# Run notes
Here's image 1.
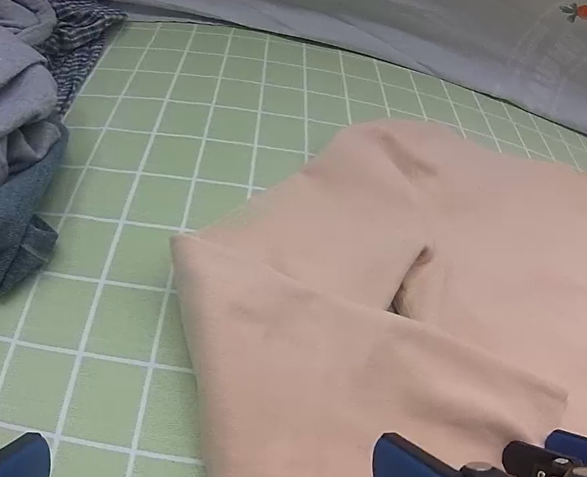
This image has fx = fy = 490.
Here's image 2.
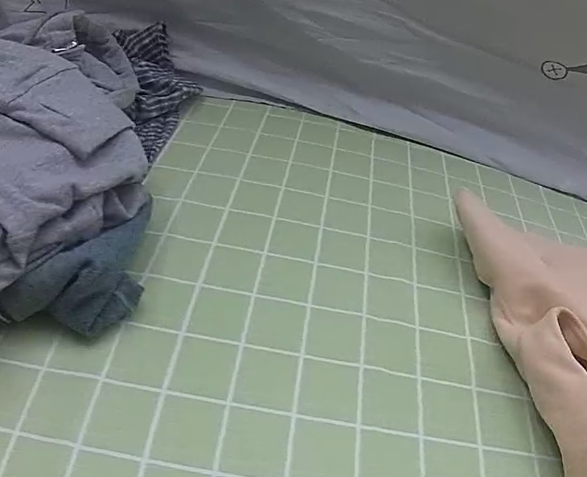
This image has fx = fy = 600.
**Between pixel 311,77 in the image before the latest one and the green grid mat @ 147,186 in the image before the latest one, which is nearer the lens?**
The green grid mat @ 147,186 in the image before the latest one

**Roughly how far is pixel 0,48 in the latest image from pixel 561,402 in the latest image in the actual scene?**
49.7 cm

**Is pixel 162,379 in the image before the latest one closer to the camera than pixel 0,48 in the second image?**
Yep

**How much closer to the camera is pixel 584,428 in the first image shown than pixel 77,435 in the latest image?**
4.5 cm

